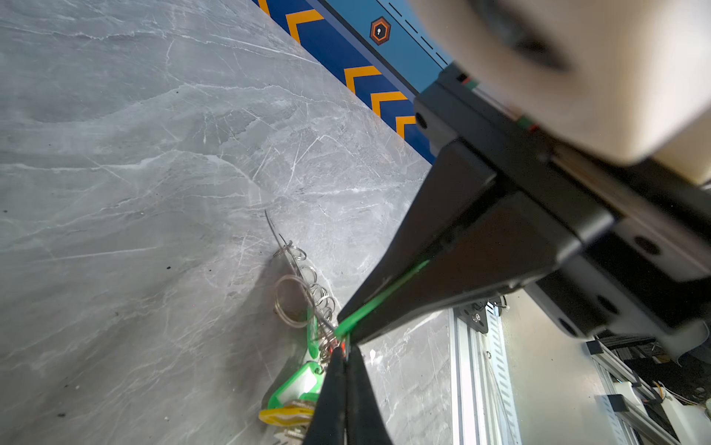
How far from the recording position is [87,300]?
166mm

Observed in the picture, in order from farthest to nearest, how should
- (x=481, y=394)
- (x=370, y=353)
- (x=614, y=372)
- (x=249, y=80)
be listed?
(x=614, y=372) → (x=249, y=80) → (x=481, y=394) → (x=370, y=353)

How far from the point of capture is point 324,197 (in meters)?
0.342

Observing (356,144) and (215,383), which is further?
(356,144)

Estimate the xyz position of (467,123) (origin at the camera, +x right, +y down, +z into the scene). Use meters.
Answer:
(0.042, -0.030, 0.086)

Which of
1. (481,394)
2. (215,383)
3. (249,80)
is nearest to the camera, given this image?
(215,383)

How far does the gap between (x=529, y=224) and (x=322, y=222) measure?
263 mm

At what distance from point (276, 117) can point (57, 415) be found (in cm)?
33.6

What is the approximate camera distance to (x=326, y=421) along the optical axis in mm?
61

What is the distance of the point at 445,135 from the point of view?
0.095 metres

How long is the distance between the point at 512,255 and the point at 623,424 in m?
0.814

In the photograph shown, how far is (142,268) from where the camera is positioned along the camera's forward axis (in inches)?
7.51

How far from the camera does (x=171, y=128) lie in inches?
10.29

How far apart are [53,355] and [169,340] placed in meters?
0.057

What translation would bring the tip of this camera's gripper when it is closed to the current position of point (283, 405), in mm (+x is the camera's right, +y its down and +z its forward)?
(-47, 83, 96)

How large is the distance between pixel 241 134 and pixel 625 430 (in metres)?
0.901

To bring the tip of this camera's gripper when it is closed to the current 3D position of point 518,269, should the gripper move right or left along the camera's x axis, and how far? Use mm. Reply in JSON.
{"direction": "right", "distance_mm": 49}

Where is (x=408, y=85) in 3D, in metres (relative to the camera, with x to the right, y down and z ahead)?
(0.145, -0.288, 0.581)

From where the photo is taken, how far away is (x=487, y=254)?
0.244ft

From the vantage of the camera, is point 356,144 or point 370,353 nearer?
point 370,353

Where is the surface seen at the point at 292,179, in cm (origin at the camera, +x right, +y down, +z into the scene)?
(-7.0, -4.6, 32.3)

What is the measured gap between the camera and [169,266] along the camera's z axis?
20.1 cm

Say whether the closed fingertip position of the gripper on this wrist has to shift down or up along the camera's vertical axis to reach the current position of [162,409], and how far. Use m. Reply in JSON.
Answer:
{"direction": "down", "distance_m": 0.065}

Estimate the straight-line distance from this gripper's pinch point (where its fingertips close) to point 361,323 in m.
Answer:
0.014

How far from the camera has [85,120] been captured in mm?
218

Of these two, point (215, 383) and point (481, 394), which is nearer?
point (215, 383)

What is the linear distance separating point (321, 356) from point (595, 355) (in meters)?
0.772
